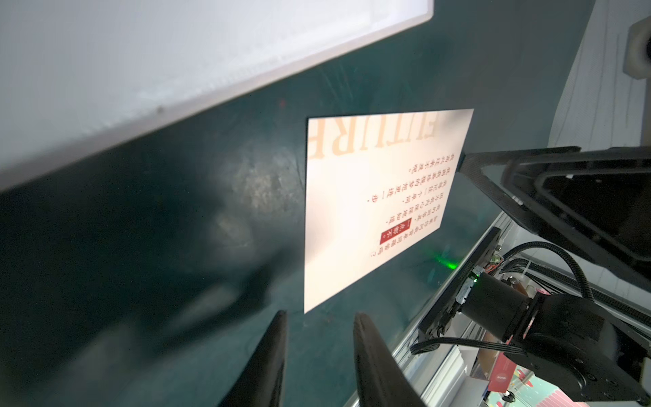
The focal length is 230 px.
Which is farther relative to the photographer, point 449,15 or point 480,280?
point 480,280

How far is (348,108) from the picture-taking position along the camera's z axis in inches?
3.50

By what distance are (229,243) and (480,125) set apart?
0.19m

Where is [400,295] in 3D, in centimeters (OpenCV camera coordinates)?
(6.8, 8.0, 20.1)

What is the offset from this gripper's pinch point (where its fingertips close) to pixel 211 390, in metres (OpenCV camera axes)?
(-0.048, 0.026, 0.001)

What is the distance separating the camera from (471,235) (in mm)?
282

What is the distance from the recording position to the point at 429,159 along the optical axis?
0.472 ft

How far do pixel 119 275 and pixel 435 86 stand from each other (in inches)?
5.84

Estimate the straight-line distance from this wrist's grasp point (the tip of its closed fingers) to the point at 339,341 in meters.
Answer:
0.07

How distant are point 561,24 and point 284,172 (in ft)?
1.02

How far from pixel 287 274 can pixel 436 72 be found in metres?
0.12

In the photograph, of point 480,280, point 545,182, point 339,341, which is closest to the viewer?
point 545,182

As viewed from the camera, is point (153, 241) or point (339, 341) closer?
point (153, 241)

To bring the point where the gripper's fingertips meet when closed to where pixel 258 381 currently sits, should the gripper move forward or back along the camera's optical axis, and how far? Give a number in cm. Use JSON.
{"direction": "back", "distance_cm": 3.5}

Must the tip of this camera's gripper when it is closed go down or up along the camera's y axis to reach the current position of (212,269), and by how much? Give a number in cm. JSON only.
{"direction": "up", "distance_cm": 2.8}

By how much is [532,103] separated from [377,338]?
30.9 centimetres

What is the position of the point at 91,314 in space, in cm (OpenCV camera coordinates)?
(-6.2, 2.9, 6.0)

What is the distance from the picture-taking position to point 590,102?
34.8cm

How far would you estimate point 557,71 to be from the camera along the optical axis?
273 mm

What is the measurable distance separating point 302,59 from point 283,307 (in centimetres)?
9.6

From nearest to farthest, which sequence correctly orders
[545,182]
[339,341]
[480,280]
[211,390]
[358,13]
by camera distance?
[358,13] < [211,390] < [545,182] < [339,341] < [480,280]

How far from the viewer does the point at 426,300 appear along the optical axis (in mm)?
258

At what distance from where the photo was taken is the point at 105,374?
0.07 meters

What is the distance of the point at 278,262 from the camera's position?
9.5 centimetres

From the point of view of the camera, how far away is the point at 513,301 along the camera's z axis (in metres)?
0.27

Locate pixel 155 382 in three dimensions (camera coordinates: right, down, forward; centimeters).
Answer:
(-5.9, 6.0, 8.0)

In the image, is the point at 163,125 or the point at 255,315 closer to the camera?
the point at 163,125
